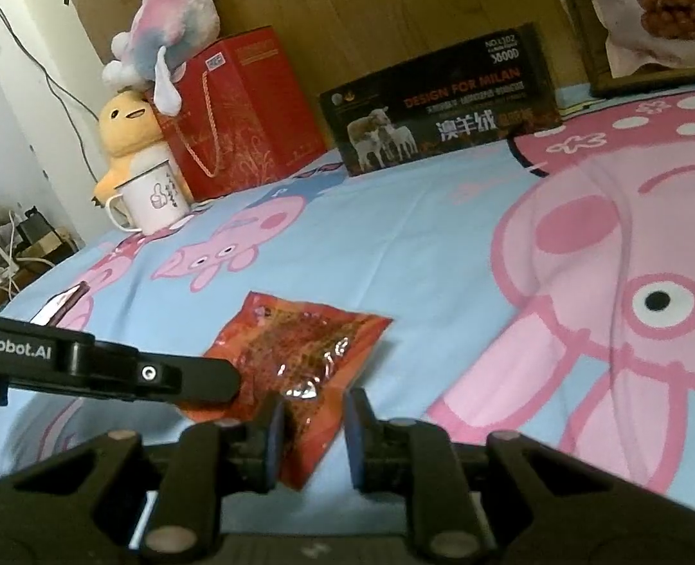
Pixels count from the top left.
1. Find the distance between the surface at (652,374) and the camera. Reply in plain English.
About 11.2 cm.
2. Identify the one closer to the camera: the surface at (215,470) or the surface at (571,438). Reply in plain English.
The surface at (215,470), it seems.
3. Along the camera's depth axis, how much farther is the surface at (664,435) than the surface at (519,474)? Reply in plain English.
Around 2.4 cm, I think.
4. How far off is the surface at (564,282) from whoever took this picture? Reply in plain English.
The depth is 15.8 cm.
5. Depth estimate for the surface at (565,96), please. Reply in plain English.
I'd estimate 41.1 cm.
